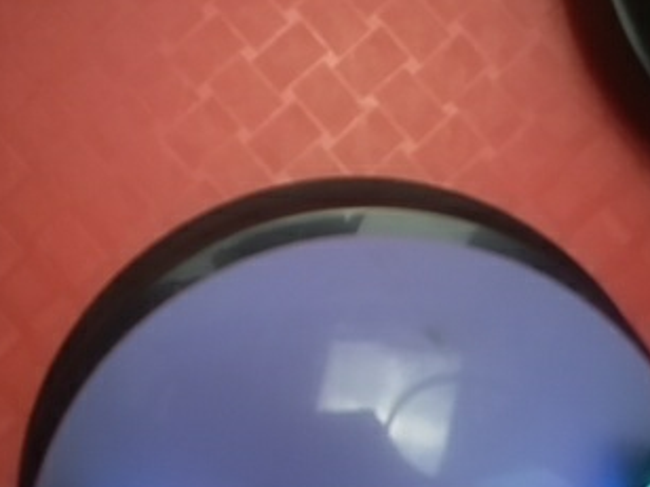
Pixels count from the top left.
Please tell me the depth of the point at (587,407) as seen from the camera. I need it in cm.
6.5 centimeters
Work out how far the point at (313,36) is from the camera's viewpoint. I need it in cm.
10.0 centimeters
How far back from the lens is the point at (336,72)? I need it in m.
0.100 meters
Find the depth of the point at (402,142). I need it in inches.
3.9 inches
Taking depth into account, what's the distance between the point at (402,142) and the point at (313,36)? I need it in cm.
1.9 centimeters
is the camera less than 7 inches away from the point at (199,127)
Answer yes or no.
yes
